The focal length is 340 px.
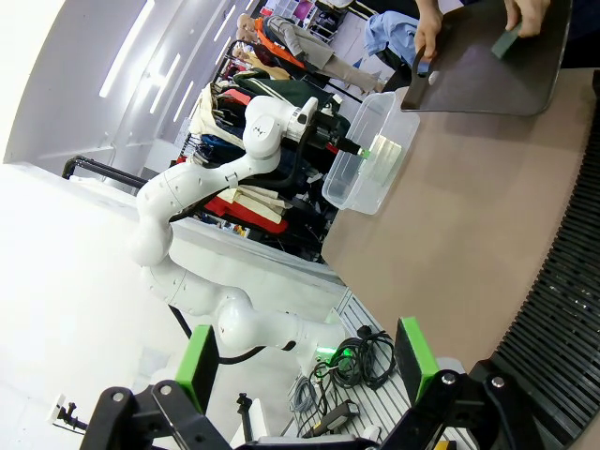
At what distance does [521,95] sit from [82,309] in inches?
93.29

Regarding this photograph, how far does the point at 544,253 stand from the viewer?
38.7 centimetres

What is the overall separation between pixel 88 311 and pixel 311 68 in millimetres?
2909

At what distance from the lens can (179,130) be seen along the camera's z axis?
663.2 cm

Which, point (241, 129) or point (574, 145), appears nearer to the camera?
point (574, 145)

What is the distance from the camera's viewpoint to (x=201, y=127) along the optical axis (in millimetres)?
1908

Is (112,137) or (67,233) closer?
(67,233)

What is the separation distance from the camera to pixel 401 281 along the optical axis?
0.68 meters

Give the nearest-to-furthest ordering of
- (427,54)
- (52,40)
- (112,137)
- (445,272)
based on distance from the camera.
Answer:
(445,272) < (427,54) < (52,40) < (112,137)

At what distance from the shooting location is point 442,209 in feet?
2.08

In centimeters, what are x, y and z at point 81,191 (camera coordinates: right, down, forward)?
(-134.5, -25.2, 176.0)

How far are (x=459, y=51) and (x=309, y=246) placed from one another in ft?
6.80

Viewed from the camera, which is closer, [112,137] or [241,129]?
[241,129]

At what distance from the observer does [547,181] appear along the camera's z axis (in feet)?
1.35

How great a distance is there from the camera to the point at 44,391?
75.31 inches

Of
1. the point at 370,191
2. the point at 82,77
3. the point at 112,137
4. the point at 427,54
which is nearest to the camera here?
the point at 427,54

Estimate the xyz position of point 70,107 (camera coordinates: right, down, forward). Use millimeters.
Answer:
(-1865, -1019, 2163)

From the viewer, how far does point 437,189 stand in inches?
26.18

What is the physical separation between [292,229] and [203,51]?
18.670ft

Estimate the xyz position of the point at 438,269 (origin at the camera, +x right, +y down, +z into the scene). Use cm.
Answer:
(25.4, 6.8, 58.8)

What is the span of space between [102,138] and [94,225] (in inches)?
83.28

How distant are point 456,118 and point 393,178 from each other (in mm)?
229

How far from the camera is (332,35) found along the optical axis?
6.49 m
